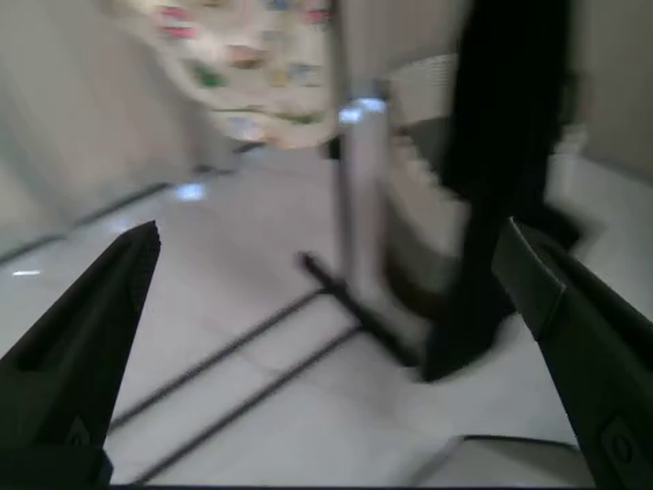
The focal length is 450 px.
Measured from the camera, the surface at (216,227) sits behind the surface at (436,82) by 0.26 meters.
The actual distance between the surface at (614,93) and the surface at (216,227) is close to 1.19 meters.
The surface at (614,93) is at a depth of 1.30 meters.
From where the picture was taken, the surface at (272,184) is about 1.45 meters away.
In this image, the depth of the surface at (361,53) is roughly 1.63 meters.
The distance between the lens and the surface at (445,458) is 0.63 meters.
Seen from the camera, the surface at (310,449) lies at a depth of 0.86 meters.
